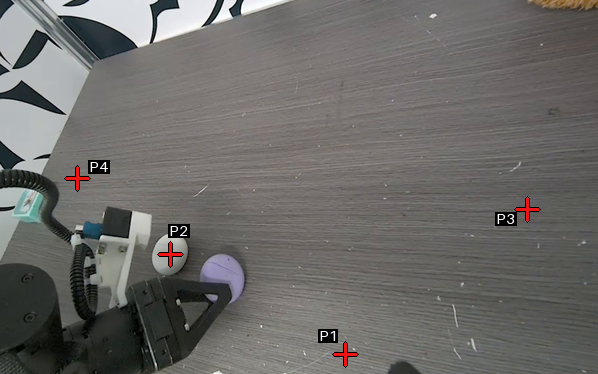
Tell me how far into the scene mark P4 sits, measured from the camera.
Estimated at 55.8 cm.
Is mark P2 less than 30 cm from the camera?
No.
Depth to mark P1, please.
Mark P1 sits about 30.2 cm away.
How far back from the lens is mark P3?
31.5 cm or so.
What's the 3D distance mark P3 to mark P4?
Close to 65.1 cm.
